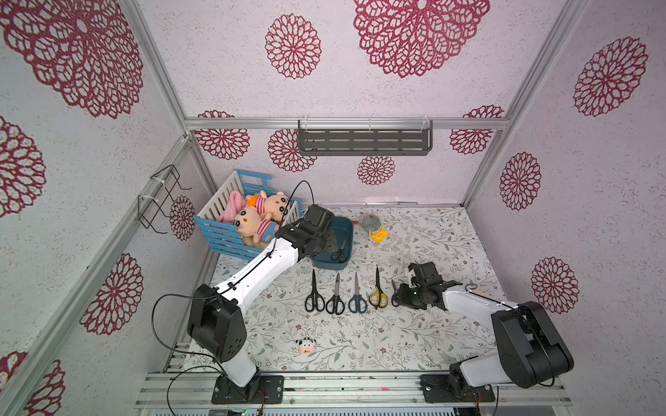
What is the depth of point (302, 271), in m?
1.018
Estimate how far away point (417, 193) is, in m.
1.258
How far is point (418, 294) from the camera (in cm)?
79.0
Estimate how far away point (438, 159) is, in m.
1.124
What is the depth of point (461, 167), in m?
1.148
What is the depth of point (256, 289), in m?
0.501
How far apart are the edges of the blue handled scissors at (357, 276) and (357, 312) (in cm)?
13.6
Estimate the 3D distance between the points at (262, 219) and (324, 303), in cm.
40.3
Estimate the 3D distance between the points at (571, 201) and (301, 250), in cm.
77.6
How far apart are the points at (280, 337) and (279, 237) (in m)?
0.436
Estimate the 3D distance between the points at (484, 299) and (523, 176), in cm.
60.9
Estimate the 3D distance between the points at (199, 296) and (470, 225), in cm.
113.1
